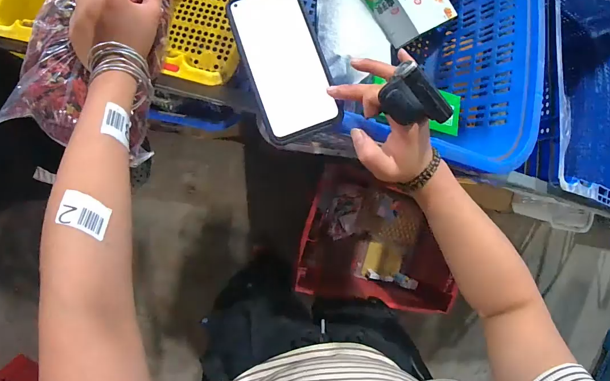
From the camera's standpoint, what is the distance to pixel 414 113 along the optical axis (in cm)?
29.0

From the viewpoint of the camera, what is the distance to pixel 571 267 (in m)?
1.685

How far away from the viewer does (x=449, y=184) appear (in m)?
0.345

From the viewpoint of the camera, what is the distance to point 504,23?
1.616ft

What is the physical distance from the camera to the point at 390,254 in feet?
4.667

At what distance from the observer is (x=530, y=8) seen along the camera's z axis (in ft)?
1.418

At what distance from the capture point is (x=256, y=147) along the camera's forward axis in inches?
47.57

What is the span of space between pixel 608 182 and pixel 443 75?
555 mm

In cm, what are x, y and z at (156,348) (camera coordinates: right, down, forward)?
(-59.3, 64.3, 121.3)

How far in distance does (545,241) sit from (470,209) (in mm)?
1738

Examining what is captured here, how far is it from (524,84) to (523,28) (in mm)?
110

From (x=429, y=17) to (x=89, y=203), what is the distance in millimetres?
633

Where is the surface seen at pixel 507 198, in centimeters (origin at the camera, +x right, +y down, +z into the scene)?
(101.8, 6.8, 156.2)

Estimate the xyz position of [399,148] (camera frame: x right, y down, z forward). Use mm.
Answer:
(86, -38, 310)

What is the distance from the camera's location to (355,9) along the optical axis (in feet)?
1.941

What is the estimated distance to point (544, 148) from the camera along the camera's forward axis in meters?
0.526

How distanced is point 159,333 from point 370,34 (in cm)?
126.3

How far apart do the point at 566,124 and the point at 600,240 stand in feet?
5.094
